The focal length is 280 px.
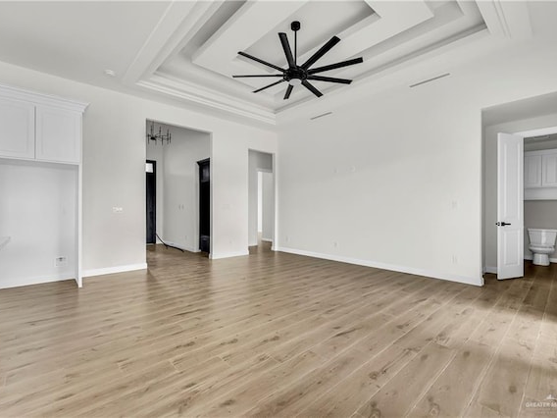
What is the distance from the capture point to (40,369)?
196 centimetres

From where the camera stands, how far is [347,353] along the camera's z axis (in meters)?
2.30

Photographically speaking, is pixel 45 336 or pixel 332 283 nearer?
pixel 45 336

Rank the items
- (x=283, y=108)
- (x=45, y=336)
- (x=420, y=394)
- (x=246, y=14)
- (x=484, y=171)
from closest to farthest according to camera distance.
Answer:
(x=420, y=394)
(x=45, y=336)
(x=246, y=14)
(x=484, y=171)
(x=283, y=108)

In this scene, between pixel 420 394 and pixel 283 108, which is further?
pixel 283 108

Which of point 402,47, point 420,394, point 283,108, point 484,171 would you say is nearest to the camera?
point 420,394

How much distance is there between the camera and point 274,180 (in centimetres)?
773

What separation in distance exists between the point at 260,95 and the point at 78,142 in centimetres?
351

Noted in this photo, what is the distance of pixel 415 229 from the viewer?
509 cm

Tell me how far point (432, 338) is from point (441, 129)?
3558 mm

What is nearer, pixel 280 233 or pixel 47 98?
pixel 47 98

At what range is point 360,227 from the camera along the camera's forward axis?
586 centimetres

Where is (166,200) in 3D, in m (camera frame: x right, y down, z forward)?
(-3.60, -0.27, 8.73)

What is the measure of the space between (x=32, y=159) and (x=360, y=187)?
18.0ft

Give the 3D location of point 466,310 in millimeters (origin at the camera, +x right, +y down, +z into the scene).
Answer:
(2177, 1180, 3326)

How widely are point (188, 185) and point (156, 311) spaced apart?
198 inches

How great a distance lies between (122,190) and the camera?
4.95 metres

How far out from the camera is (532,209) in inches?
260

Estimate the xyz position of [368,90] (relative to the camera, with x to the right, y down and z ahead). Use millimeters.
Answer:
(1643, -2180, 5196)

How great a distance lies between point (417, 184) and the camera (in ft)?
16.6

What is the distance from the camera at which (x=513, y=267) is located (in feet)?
15.8

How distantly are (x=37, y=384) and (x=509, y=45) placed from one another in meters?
6.01

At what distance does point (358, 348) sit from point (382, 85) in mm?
4401
